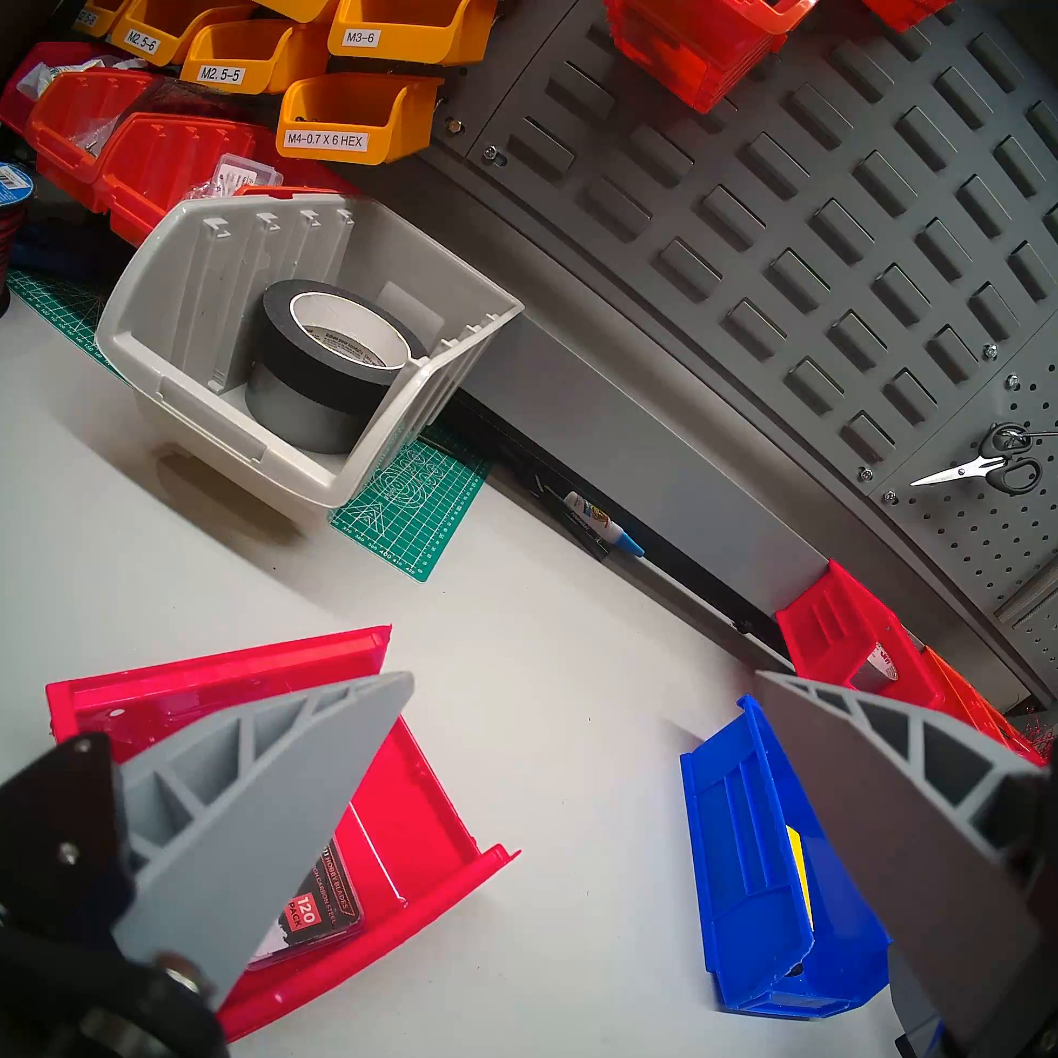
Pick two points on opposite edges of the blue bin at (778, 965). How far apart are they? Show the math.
True size: about 19.8 cm
Opposite edges: (684, 754), (830, 1016)
Size in pixels = sqrt((830 - 684)^2 + (1016 - 754)^2) = 300 px
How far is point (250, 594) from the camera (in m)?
0.267
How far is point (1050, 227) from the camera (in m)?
0.347
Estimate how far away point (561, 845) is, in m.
0.281
